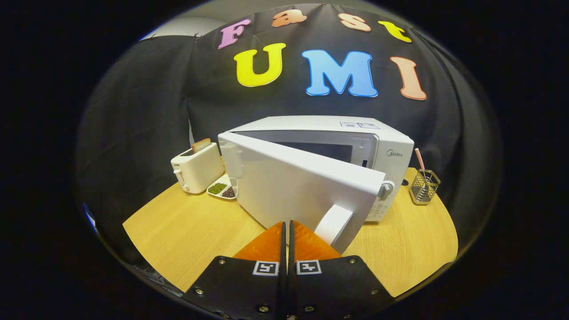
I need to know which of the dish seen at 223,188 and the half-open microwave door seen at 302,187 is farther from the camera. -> The dish.
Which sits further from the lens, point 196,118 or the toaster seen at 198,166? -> Point 196,118.
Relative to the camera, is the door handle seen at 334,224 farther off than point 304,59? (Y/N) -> N.
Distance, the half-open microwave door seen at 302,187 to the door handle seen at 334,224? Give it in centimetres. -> 6 centimeters.
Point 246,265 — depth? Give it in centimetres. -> 6 centimeters.
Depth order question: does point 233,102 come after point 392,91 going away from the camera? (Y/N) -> Y.
